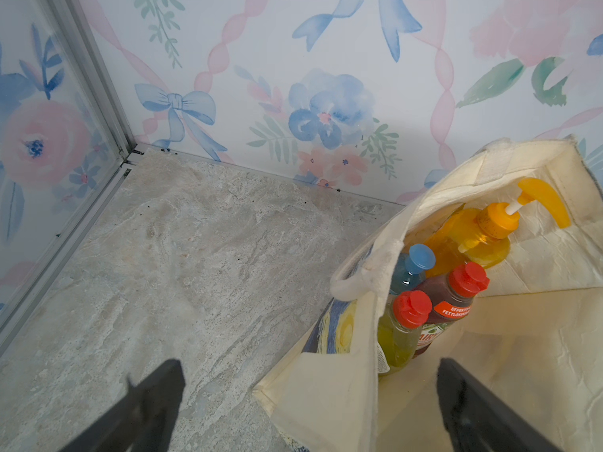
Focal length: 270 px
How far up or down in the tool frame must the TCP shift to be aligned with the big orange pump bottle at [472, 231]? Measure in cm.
Move the gripper 6.5 centimeters down.
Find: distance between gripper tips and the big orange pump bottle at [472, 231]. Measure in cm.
Around 28.9 centimeters, I'd say.
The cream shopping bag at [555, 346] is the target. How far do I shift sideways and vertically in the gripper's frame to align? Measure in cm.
Move 26.2 centimeters right and 15.6 centimeters down.
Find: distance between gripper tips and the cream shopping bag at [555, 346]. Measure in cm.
Around 33.3 centimeters, I'd say.
